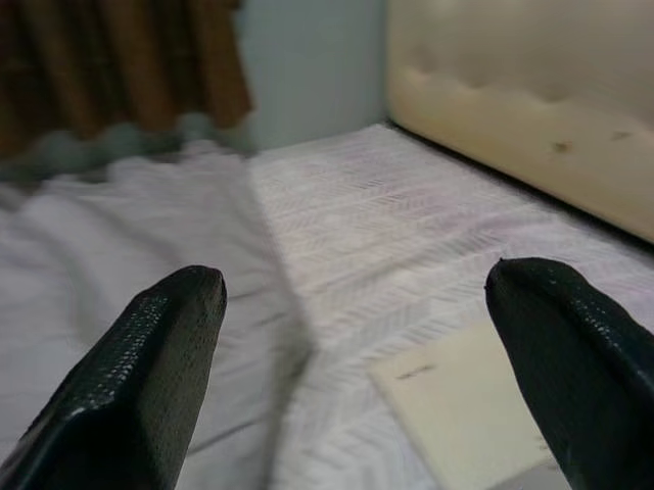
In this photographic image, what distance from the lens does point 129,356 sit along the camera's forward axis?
2.42 inches

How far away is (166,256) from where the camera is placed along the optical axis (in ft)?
1.88

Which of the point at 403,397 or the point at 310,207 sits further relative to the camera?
the point at 310,207

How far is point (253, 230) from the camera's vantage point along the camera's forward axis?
2.074 ft

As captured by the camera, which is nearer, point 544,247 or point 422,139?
point 544,247

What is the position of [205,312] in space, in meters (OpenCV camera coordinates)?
(-0.027, 0.015, 0.090)

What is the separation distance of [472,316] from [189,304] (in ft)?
1.42

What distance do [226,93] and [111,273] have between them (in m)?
0.42

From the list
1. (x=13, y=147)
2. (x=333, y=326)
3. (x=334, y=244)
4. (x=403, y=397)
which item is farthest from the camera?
(x=13, y=147)

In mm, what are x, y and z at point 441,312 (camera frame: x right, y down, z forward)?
(129, 78, 473)

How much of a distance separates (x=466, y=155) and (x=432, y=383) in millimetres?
533

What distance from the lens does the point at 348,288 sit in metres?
0.53

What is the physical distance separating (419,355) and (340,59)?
28.53 inches

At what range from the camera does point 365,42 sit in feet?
3.00

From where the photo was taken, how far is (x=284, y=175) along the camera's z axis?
0.83 m

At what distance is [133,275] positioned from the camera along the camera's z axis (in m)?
0.54

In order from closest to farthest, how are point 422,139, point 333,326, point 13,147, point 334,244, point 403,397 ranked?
point 403,397 < point 333,326 < point 334,244 < point 13,147 < point 422,139

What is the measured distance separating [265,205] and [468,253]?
361 mm

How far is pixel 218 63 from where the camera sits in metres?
0.78

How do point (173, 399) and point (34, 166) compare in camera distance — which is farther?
point (34, 166)

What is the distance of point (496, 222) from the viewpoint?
62.4 cm

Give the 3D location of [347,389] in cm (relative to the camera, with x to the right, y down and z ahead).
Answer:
(1.8, 13.9, 39.6)

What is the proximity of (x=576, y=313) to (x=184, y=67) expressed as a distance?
2.896 ft
